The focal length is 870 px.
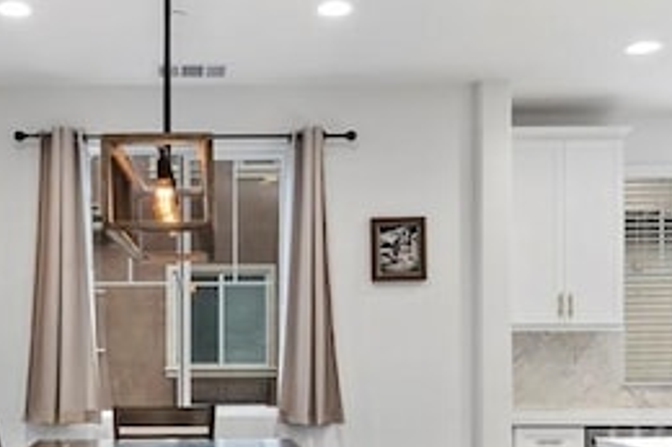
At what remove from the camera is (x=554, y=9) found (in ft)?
12.9

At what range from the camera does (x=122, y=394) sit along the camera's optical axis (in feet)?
15.6

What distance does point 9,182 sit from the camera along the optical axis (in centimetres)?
464

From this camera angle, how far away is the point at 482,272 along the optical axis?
484 centimetres

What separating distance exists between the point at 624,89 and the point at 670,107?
1.85 ft

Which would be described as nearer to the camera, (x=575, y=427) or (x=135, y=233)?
(x=135, y=233)

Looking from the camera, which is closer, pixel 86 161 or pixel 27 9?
pixel 27 9

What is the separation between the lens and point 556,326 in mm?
5125

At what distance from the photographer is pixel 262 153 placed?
497 centimetres

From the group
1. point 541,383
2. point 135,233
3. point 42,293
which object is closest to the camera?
point 135,233

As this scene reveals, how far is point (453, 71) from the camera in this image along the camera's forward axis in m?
4.75

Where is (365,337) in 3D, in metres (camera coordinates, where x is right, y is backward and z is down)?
(0.15, -4.79, 0.63)

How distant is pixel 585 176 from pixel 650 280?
35.4 inches

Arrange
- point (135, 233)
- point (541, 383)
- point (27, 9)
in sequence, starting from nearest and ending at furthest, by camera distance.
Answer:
point (135, 233), point (27, 9), point (541, 383)

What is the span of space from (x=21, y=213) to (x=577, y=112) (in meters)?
3.31

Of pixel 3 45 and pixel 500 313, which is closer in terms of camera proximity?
pixel 3 45

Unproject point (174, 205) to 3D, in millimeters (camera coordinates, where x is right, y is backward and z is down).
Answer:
(-525, -2801, -57)

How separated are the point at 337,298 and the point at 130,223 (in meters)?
2.22

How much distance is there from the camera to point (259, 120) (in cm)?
487

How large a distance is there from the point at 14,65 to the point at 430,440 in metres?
2.93

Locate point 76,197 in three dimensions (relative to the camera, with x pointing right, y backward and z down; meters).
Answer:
(-1.39, -4.56, -0.14)

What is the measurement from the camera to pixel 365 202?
4.89 meters

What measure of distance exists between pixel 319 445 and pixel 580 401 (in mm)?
1720
